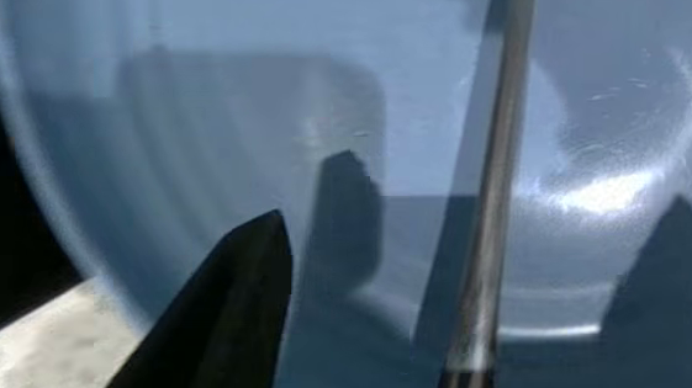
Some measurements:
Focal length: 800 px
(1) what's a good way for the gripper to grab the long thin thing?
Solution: pinch it across its narrow width
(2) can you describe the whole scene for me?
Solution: a smooth, light-blue dish fills most of the view, with a slim metal rod or handle running across it. a dark, pointed gripper finger pokes in from the bottom left. strong light makes a bright glare on the right and throws dark shadows over the surface.
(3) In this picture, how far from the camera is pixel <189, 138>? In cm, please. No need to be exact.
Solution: About 18cm.
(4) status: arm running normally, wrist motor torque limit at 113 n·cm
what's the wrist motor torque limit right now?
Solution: 113 n·cm
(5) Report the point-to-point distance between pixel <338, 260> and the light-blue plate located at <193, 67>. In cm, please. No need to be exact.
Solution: About 5cm.
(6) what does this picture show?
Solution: it's a close-up of a shiny light-blue dish with a thin metal handle or rod over it and a dark gripper finger nearby.
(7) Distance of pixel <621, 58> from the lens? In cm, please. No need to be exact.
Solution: About 16cm.
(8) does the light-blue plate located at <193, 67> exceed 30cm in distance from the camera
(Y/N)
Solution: N.
